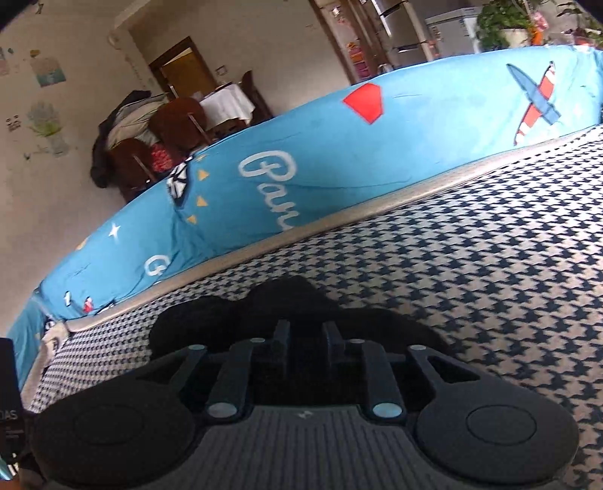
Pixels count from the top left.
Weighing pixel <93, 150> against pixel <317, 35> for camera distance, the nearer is pixel <93, 150>.
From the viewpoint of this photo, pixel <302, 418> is five centimetres away.
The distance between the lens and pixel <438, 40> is one hundred thirty-three centimetres.
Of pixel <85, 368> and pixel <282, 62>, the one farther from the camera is pixel <282, 62>.
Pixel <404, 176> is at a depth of thirty-eight centimetres.
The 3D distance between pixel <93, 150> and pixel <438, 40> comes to two hundred forty-three centimetres.
